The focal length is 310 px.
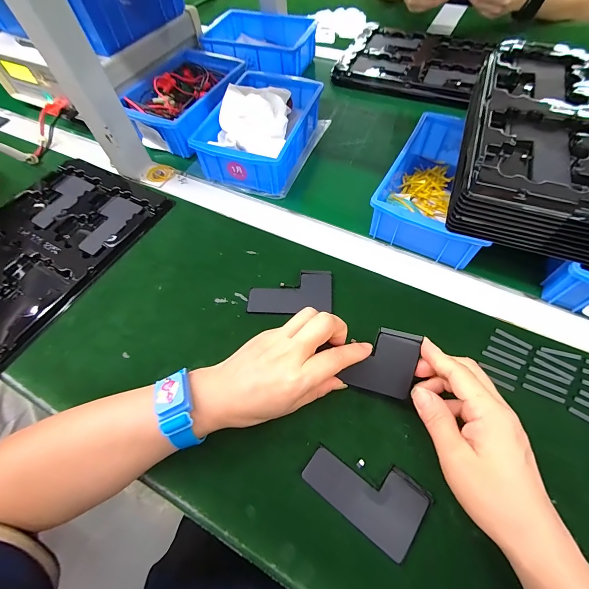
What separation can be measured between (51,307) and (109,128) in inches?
9.25

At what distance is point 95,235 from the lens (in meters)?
0.409

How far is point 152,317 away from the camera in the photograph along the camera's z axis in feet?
1.162

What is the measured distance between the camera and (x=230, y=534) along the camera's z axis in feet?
0.829

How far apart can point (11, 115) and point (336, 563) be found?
0.826m

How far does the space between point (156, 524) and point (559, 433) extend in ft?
3.316

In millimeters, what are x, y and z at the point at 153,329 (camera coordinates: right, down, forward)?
(-159, 40, 348)

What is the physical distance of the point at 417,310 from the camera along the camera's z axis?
34.8cm

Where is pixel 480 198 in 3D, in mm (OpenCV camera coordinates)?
(171, -88, 284)

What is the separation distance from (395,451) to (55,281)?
0.427 metres

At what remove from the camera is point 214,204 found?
44.1 centimetres

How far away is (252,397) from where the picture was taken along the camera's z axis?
23.9cm

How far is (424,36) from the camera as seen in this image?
621mm

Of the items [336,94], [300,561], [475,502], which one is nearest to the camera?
[475,502]

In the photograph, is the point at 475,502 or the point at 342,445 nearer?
the point at 475,502

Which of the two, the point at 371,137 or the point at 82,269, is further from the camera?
the point at 371,137

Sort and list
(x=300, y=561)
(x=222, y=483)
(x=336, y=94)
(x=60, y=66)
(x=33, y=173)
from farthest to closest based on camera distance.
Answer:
(x=336, y=94)
(x=33, y=173)
(x=60, y=66)
(x=222, y=483)
(x=300, y=561)

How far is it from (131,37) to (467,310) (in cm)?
60.5

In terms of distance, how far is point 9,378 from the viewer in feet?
1.052

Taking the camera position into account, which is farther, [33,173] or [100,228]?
[33,173]

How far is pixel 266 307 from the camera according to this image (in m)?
0.353

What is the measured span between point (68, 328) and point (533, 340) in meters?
0.506

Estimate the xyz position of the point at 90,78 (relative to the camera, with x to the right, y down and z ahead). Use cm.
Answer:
(-23.7, -25.0, 35.9)
